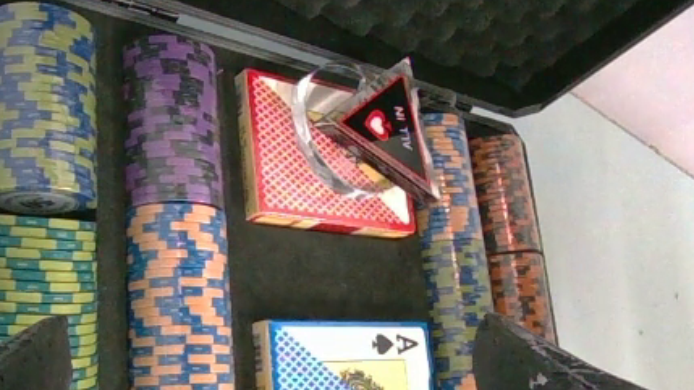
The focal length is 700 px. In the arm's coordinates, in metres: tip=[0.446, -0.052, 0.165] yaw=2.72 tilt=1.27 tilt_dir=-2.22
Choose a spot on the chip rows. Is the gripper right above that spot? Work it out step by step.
Chip rows: at (177, 295)
Where the gripper would land: (89, 385)
Gap right in the picture ≈ 0.023 m
Gap up in the picture ≈ 0.031 m
Picture right, in the arm's axes = (cos(yaw), sin(yaw)) = (cos(2.72), sin(2.72)) = (-0.912, 0.409)
Picture up, in the arm's axes = (-sin(yaw), cos(yaw)) = (-0.409, -0.912)
Move = gap right · picture right + gap up · picture up = 0.023 · (-0.912, 0.409) + 0.031 · (-0.409, -0.912) = (-0.034, -0.019) m
New position = tip + move = (0.446, -0.052) + (-0.034, -0.019) = (0.412, -0.071) m
Length of the move = √((-0.034)² + (-0.019)²) = 0.039 m
Lined up (within 0.02 m)? 0.039 ≥ 0.02, so no
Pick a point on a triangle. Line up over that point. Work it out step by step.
Triangle: at (389, 128)
Where the gripper would land: (89, 385)
Gap right in the picture ≈ 0.119 m
Gap up in the picture ≈ 0.120 m
Picture right, in the arm's axes = (cos(yaw), sin(yaw)) = (cos(2.72), sin(2.72)) = (-0.912, 0.409)
Picture up, in the arm's axes = (-sin(yaw), cos(yaw)) = (-0.409, -0.912)
Move = gap right · picture right + gap up · picture up = 0.119 · (-0.912, 0.409) + 0.120 · (-0.409, -0.912) = (-0.158, -0.061) m
New position = tip + move = (0.446, -0.052) + (-0.158, -0.061) = (0.288, -0.113) m
Length of the move = √((-0.158)² + (-0.061)²) = 0.169 m
Lined up before the move (within 0.02 m)? 0.169 ≥ 0.02, so no
